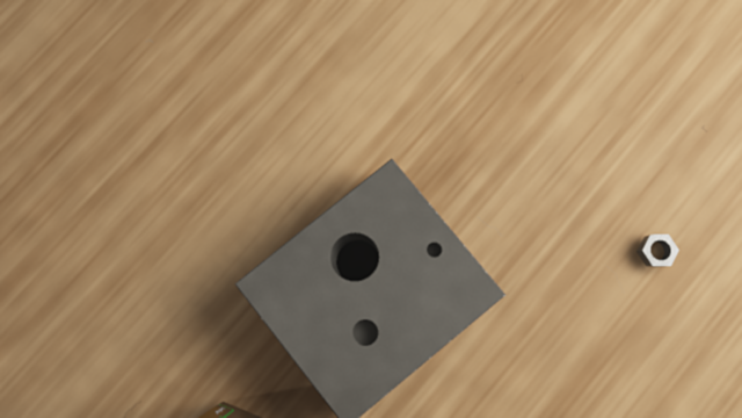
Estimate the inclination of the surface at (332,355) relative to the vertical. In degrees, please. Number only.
90
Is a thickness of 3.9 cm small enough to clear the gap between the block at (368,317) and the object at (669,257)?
Yes
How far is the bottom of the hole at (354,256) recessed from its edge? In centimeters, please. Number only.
3.2
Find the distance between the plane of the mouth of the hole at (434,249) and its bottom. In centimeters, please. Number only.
0.5
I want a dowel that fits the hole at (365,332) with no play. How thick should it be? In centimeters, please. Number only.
1.0
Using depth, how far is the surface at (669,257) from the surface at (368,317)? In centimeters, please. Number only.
12.9
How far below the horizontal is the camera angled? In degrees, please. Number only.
82
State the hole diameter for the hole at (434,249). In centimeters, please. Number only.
0.6
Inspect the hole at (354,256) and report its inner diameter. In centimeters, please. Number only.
1.8
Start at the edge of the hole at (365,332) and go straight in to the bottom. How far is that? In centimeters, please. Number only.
0.6
